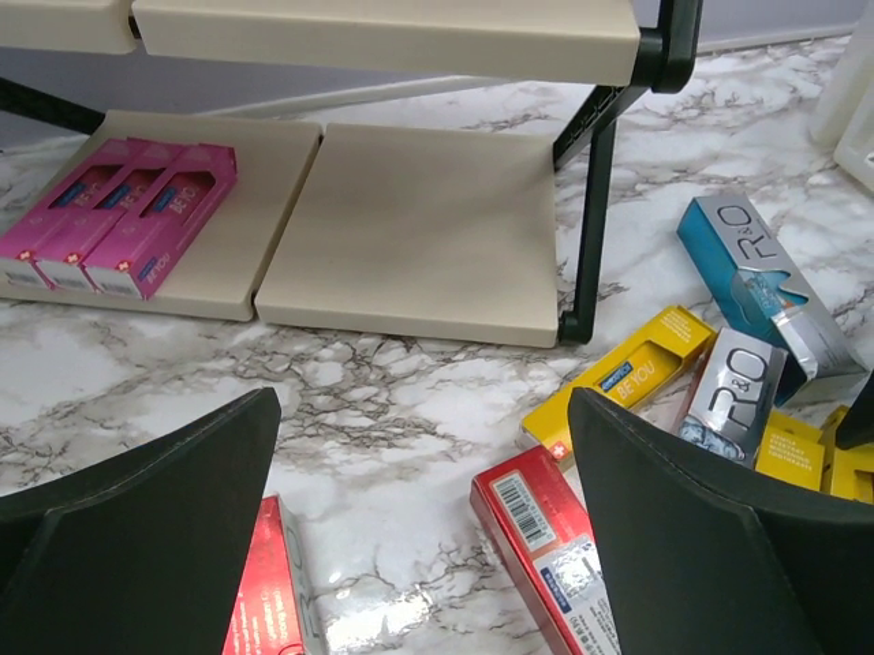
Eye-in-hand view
Q1. To line up with the red box at (536, 521), should the gripper slide right or left?
A1. Right.

Q2. What horizontal direction, left or right, takes the red box at (536, 521) to the blue toothpaste box at (762, 294) in this picture?
A2. Right.

Q3. Should the gripper move to the right or to the left in order to pull away from the yellow box at (665, 347)?
A3. Left.

